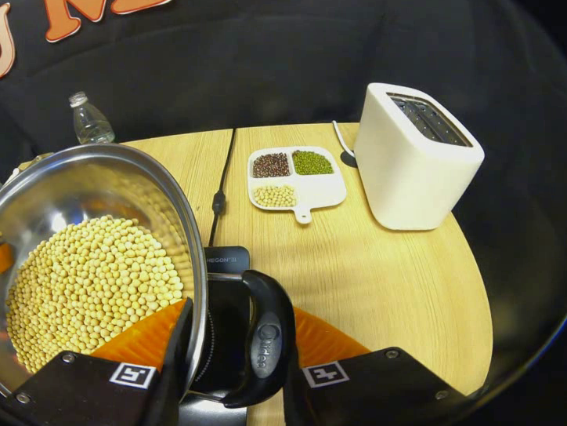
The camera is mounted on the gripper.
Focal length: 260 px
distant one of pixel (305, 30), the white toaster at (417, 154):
Pixel (305, 30)
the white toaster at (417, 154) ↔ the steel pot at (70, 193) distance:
352 millimeters
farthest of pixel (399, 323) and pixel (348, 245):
Pixel (348, 245)
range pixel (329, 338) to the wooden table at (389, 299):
220 millimeters
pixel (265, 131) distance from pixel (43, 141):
678 millimeters
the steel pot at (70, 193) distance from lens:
176 millimeters
